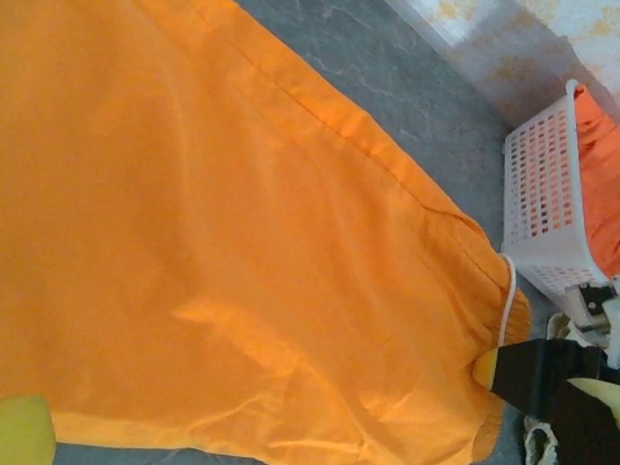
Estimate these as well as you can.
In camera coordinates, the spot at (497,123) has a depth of 0.70m.
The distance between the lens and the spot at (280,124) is 0.36m.
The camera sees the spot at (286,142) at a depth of 0.36m.
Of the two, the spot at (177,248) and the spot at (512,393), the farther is the spot at (512,393).
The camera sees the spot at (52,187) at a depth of 0.24m.
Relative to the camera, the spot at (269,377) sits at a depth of 0.30m.
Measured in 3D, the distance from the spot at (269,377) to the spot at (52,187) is 0.16m.
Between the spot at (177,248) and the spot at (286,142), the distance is 0.13m.
